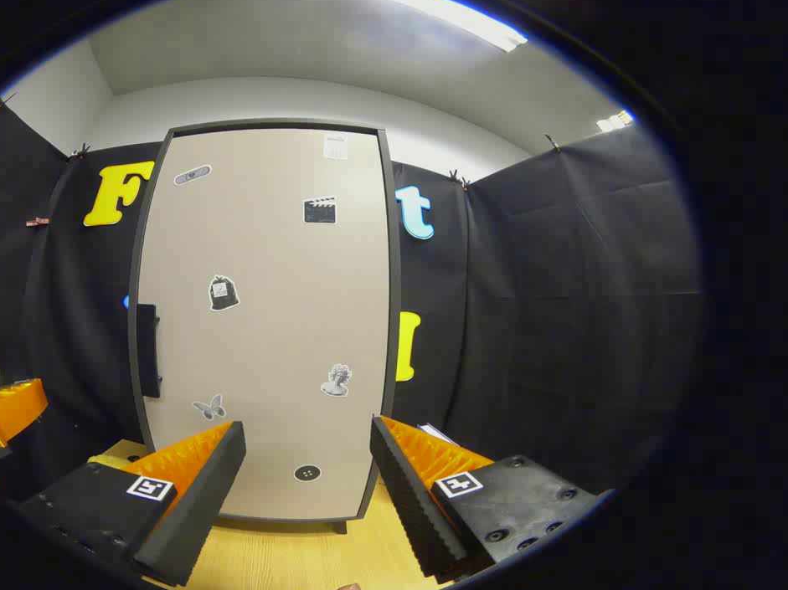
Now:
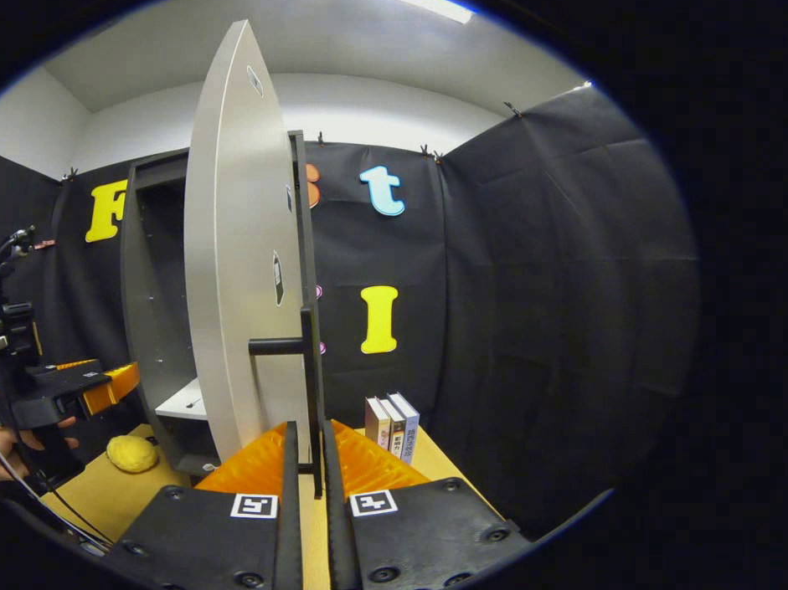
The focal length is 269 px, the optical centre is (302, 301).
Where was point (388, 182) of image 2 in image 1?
[420, 204]
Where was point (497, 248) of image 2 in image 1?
[521, 281]
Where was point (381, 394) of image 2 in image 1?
hidden
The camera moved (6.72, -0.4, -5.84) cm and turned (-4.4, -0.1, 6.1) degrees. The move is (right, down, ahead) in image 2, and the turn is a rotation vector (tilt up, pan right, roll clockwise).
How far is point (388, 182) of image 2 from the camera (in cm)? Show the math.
In image 1: (420, 204)
Lens distortion: too large to triangulate
Depth ≈ 108.6 cm
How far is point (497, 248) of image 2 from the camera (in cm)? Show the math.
In image 1: (521, 281)
Lens distortion: too large to triangulate
Depth ≈ 80.0 cm
